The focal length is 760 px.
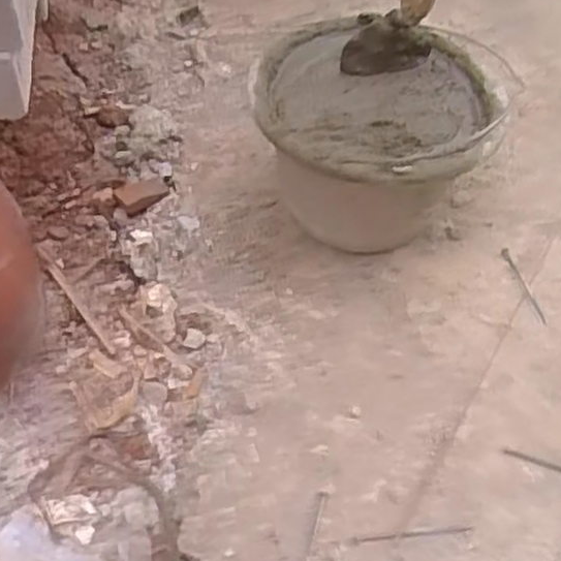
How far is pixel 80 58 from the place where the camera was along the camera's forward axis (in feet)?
3.188

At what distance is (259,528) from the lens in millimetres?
638

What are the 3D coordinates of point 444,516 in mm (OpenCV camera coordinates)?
(140, 200, 647)

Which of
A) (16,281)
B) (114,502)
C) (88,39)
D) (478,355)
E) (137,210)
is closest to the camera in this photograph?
(16,281)

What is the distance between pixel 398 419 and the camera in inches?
27.64

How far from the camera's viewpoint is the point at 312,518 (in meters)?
0.643

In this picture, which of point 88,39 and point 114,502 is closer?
point 114,502

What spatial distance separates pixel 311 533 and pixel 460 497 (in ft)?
0.437

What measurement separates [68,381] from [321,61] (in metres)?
0.410

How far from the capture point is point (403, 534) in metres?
0.634

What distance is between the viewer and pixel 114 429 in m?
0.705

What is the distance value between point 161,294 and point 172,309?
0.021m

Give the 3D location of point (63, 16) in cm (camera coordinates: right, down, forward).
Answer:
(-28.8, -35.1, 100.7)

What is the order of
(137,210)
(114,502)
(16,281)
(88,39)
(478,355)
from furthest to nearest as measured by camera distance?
(88,39), (137,210), (478,355), (114,502), (16,281)

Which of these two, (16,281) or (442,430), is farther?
(442,430)

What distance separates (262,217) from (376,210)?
0.149 m

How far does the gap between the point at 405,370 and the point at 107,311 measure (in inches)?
11.92

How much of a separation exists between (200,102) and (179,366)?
37.6cm

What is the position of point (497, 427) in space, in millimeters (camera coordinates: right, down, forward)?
(200, 135, 697)

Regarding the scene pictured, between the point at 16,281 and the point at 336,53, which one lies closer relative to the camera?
the point at 16,281

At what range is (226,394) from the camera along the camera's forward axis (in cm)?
72.1

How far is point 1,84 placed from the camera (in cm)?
67.1

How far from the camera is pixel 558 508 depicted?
645 millimetres
